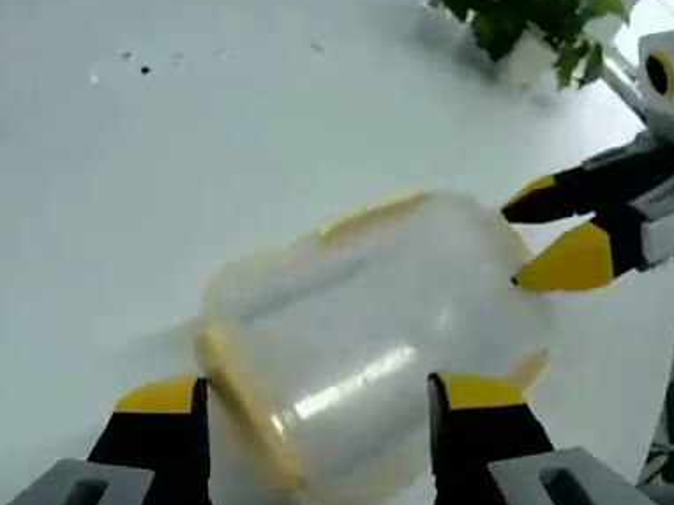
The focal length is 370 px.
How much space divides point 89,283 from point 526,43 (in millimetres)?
629

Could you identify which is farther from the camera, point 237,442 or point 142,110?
point 142,110

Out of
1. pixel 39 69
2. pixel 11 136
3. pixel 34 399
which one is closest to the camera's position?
pixel 34 399

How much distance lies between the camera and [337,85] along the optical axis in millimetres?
364

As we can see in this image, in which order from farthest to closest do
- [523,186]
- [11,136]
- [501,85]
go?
[501,85]
[523,186]
[11,136]

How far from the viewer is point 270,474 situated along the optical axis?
0.535 ft

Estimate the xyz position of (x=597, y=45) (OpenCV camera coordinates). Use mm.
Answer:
(447, -327, 444)

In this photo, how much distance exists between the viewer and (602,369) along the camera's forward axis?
0.939ft

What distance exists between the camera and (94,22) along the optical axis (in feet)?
0.953

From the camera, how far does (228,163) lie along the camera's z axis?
0.843ft

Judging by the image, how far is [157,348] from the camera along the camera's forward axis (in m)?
0.175

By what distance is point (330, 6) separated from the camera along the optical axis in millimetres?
501

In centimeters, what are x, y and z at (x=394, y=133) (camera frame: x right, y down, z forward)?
(5.7, -11.5, 35.2)

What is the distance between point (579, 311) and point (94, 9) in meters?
0.628

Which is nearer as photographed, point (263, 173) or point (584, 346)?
point (263, 173)

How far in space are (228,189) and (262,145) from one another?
54mm

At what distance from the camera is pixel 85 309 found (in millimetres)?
168

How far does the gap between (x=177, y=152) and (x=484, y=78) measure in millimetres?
527

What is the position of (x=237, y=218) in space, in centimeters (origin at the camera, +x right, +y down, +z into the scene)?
(-6.4, -2.2, 23.6)

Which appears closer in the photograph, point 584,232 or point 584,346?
point 584,232

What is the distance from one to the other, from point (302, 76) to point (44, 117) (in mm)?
252

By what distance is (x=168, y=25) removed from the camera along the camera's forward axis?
32.6 centimetres

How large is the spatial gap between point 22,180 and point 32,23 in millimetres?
254
